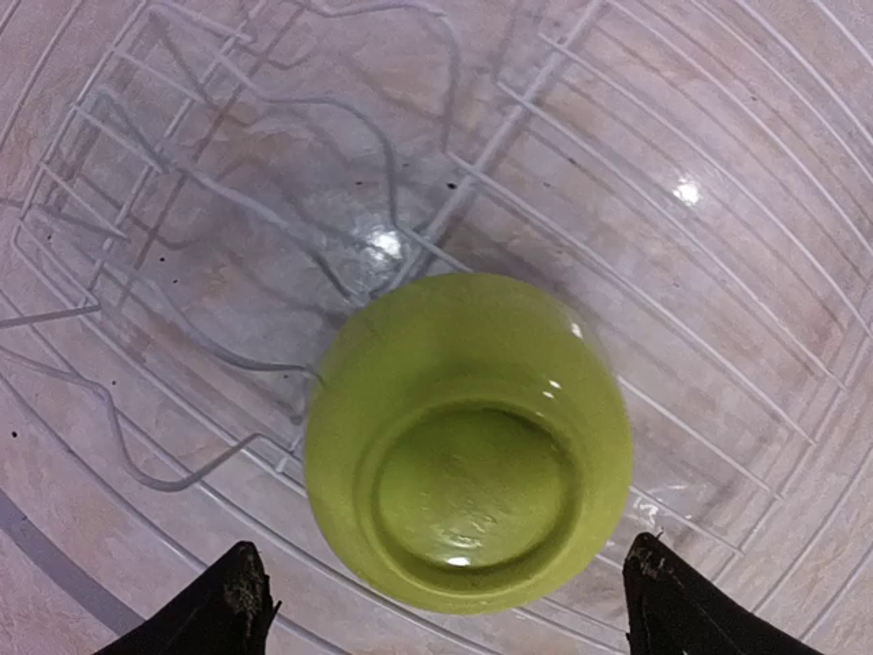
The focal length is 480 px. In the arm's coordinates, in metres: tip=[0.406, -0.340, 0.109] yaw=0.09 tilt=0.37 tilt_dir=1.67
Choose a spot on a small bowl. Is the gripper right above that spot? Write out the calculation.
Small bowl: pixel (471, 450)
Spot straight below the gripper: (443, 520)
Offset right in the image ≈ 0.007 m
Offset up in the image ≈ 0.019 m
Image right, in the arm's axes = (cos(yaw), sin(yaw)) = (cos(0.09), sin(0.09)) = (0.996, 0.090)
Image up, in the arm's axes = (-sin(yaw), cos(yaw)) = (-0.090, 0.996)
Move = offset right × image right + offset up × image up = 0.007 × (0.996, 0.090) + 0.019 × (-0.090, 0.996) = (0.005, 0.020) m
Goal = tip + move = (0.406, -0.340) + (0.005, 0.020) = (0.411, -0.320) m
Distance to move = √(0.005² + 0.020²) = 0.021 m
Lined up (within 0.02 m)? 0.021 ≥ 0.02, so no
